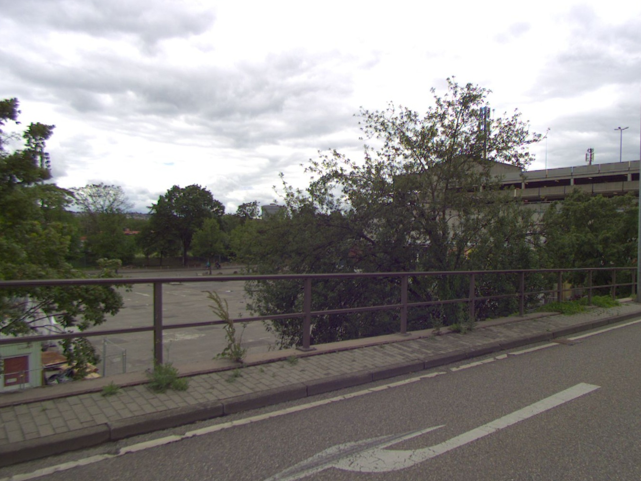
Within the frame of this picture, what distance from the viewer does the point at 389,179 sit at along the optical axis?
33.0 ft

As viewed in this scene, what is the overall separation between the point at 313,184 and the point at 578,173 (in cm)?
7242

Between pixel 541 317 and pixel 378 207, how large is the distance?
166 inches

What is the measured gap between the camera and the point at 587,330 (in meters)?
9.65

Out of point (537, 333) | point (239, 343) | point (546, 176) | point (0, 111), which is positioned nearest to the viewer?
point (0, 111)

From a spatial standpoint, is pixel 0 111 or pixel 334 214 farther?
pixel 334 214

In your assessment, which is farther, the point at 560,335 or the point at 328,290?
the point at 328,290

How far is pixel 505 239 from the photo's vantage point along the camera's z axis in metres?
12.9

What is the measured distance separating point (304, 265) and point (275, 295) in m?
1.02

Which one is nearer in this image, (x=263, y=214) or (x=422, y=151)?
(x=422, y=151)

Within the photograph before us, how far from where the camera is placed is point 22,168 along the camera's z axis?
5.23 metres

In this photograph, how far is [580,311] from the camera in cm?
1122

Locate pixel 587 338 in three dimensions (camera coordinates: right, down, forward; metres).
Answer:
(4.97, 1.75, 8.55)

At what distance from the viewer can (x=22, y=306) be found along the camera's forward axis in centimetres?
642

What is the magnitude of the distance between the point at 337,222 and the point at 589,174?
76870 millimetres

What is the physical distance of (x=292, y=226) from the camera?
448 inches

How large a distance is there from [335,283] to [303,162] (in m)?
3.83

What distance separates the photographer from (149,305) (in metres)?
47.1

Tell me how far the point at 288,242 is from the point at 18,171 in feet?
20.1

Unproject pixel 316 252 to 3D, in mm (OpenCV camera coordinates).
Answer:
(-76, 269, 10908)

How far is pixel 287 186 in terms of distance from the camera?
10.6 m

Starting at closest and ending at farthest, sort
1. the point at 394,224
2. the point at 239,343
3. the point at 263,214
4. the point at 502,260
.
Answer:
the point at 394,224, the point at 263,214, the point at 502,260, the point at 239,343

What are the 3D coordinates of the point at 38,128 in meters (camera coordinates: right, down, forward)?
(-2.98, -1.13, 5.22)
